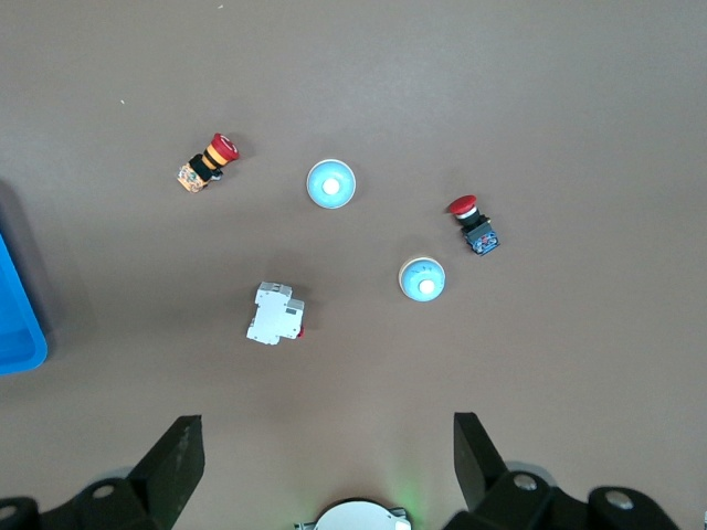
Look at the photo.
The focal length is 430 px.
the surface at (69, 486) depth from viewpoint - 68.1 cm.
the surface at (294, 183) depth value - 56.4 cm.
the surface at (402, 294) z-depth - 61.5 cm.
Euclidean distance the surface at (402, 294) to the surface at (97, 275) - 42.5 cm.
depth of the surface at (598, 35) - 52.9 cm.
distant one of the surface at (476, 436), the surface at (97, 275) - The surface at (97, 275).
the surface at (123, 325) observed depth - 60.8 cm.
